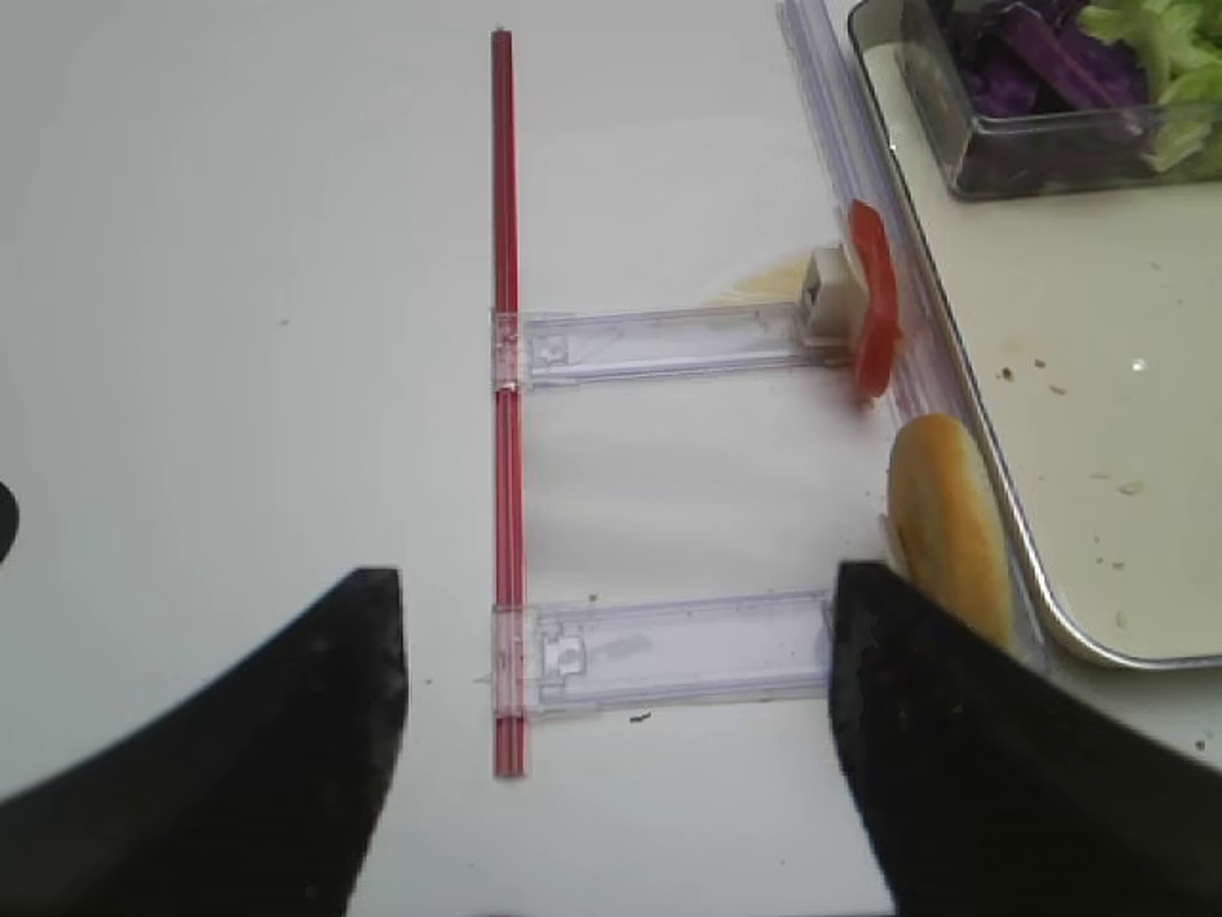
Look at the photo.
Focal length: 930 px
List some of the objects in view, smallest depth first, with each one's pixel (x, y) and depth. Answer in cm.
bread bun: [942, 507]; 26.3 cm
clear plastic strip: [554, 660]; 33.4 cm
red and white clip: [850, 287]; 36.7 cm
clear plastic strip: [533, 350]; 40.9 cm
clear plastic container: [978, 155]; 42.9 cm
purple cabbage: [1014, 58]; 46.0 cm

